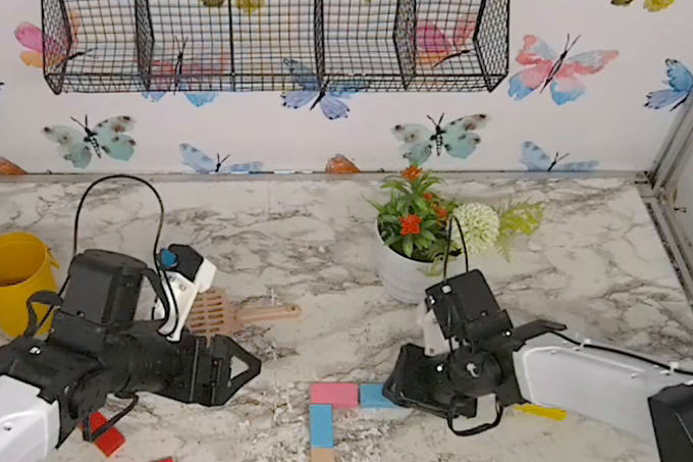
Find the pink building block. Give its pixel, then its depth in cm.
(342, 395), 97.9 cm
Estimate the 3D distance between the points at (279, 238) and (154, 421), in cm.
34.4
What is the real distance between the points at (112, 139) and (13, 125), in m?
0.153
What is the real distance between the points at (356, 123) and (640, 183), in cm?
48.7
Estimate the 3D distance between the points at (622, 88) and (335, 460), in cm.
69.9
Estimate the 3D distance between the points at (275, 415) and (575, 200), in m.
0.607
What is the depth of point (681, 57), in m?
1.096
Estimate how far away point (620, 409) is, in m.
0.588
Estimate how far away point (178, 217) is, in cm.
118.6
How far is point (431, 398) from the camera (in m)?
0.867
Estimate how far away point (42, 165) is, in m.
1.262
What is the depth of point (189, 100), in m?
1.166
